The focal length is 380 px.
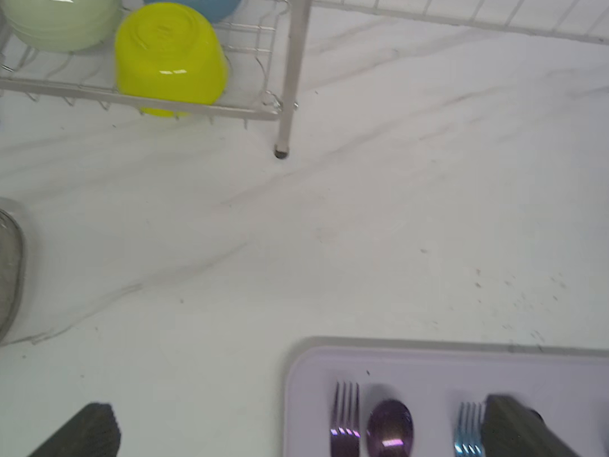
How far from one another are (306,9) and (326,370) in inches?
10.84

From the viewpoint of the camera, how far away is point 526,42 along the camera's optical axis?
1.803 feet

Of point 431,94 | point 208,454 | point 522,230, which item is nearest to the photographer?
point 208,454

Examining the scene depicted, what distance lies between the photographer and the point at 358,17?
19.95 inches

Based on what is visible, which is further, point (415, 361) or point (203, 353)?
point (415, 361)

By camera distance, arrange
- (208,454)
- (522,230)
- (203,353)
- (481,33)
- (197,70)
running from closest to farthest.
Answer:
(208,454) → (203,353) → (197,70) → (522,230) → (481,33)

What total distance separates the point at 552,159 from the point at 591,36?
26.0 centimetres

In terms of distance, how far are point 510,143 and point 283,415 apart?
38.8cm

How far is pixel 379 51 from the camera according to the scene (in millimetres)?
490

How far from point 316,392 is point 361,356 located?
5.0 centimetres

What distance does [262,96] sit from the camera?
0.427 meters

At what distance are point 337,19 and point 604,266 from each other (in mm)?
411

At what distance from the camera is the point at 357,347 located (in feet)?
1.136

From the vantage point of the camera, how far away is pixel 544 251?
42.3 cm

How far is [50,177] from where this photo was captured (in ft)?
1.136

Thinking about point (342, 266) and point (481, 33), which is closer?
point (342, 266)

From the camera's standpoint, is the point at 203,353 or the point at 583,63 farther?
the point at 583,63

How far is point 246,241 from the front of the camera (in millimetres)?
364

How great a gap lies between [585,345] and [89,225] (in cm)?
48.3

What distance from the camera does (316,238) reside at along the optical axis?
378 millimetres

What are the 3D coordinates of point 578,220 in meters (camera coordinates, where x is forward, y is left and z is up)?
(0.447, -0.303, 0.010)

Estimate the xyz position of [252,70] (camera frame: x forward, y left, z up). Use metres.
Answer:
(0.438, 0.063, 0.178)

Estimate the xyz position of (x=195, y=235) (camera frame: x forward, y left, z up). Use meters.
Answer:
(0.355, 0.106, -0.006)
